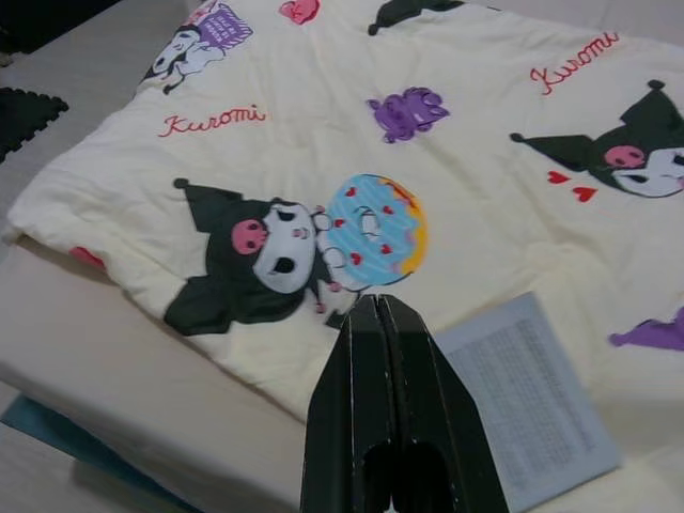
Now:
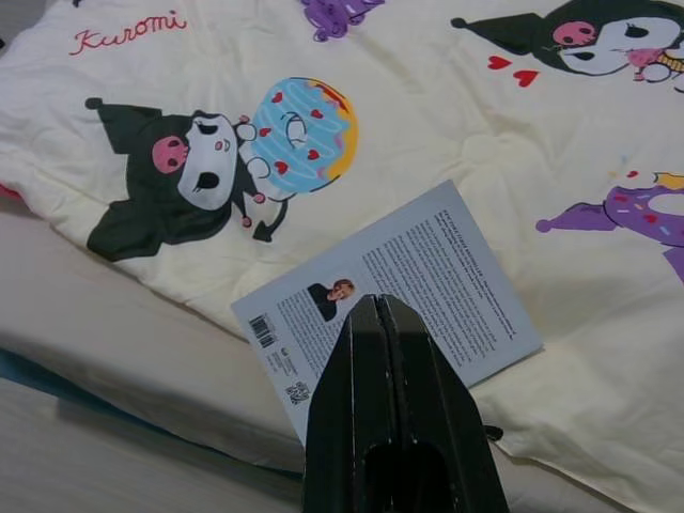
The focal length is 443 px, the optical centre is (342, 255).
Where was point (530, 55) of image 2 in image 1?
[586, 172]
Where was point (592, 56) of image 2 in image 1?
[645, 179]
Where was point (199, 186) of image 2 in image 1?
[275, 270]
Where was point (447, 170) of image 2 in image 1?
[514, 275]
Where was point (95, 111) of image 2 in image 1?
[182, 190]
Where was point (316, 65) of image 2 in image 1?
[386, 165]
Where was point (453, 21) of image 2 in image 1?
[512, 136]
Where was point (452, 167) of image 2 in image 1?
[519, 272]
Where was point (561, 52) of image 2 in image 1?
[615, 173]
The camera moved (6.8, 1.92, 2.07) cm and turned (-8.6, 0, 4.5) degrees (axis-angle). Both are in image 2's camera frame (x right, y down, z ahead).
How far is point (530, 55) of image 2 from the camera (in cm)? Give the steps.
Match in image 1: (586, 172)
Lens distortion: small
Corrected for the turn = (586, 172) rotated by (8.6, 0, -4.5) degrees = (587, 81)
Parallax in x = 587 − 530 = 57 px
Pixels from centre = 587 − 342 = 245 px
Depth = (focal length × move right − pixels from centre × move ahead) ÷ parallax = (443 × 6.8 − 245 × 2.07) ÷ 57 = (3012.4 − 507.15) ÷ 57 = 2505.25 ÷ 57 = 44.0 cm
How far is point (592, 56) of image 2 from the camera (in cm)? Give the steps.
Match in image 1: (645, 179)
Lens distortion: small
Corrected for the turn = (645, 179) rotated by (8.6, 0, -4.5) degrees = (648, 83)
Parallax in x = 648 − 592 = 56 px
Pixels from centre = 648 − 342 = 306 px
Depth = (focal length × move right − pixels from centre × move ahead) ÷ parallax = (443 × 6.8 − 306 × 2.07) ÷ 56 = (3012.4 − 633.42) ÷ 56 = 2378.98 ÷ 56 = 42.5 cm
